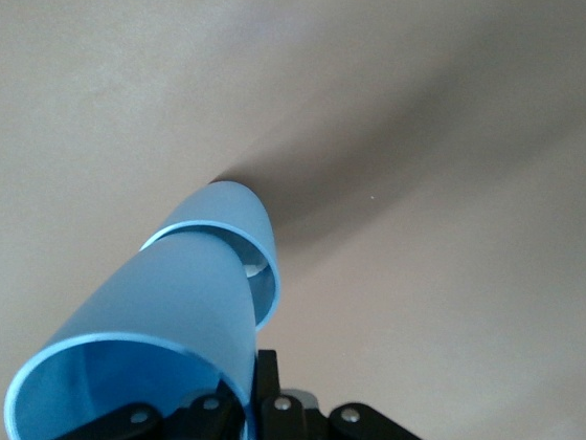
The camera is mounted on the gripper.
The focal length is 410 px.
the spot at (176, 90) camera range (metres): 0.273
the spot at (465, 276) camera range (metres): 0.337
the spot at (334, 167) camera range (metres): 0.297
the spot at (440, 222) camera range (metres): 0.318
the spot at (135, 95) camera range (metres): 0.274
